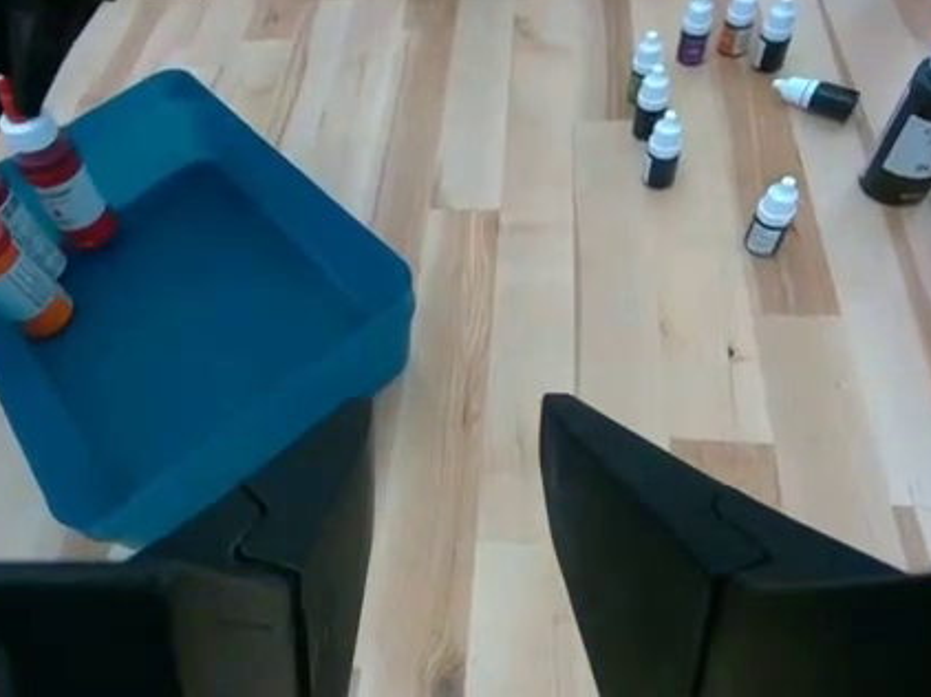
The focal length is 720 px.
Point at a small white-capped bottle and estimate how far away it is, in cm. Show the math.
Position in the image: (777, 208)
Edge pixels: (755, 255), (791, 177)
Size in the image = √((791 - 755)² + (255 - 177)²) = 86 px
True size ≈ 4.6 cm
Depth = focal length · true size / size in the image = 720 · 4.6 / 86 = 38.5 cm
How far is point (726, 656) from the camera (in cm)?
5.8
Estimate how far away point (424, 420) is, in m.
0.362
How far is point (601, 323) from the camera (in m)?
0.380
